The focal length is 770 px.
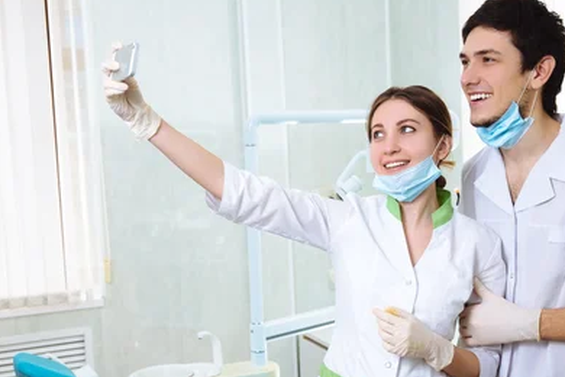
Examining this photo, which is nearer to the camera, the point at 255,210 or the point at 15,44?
the point at 255,210

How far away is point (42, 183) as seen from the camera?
133 inches

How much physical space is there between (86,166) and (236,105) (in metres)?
0.72

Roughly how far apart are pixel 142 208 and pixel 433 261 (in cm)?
189

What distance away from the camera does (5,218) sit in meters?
3.34

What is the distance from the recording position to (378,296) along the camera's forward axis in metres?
1.43

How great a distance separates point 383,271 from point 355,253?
0.07 meters

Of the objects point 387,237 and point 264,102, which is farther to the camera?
point 264,102

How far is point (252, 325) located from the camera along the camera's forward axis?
2525mm

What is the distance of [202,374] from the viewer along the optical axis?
2.89 m

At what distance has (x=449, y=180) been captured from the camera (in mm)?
3421

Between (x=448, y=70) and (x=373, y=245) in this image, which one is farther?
(x=448, y=70)

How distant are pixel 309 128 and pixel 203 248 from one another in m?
0.67

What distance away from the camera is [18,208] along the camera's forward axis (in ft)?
11.0

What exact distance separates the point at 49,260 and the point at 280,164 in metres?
1.16

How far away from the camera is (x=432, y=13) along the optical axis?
3.32 metres

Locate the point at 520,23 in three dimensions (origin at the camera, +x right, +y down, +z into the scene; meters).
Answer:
(0.47, -0.32, 1.50)

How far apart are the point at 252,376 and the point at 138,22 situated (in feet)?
4.78

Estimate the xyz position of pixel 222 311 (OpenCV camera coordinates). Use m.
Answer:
(-0.25, 0.52, 3.24)

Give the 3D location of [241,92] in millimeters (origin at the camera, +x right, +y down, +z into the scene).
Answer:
(-170, -399, 3212)

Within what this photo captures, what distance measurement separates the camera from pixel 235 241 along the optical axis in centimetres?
326
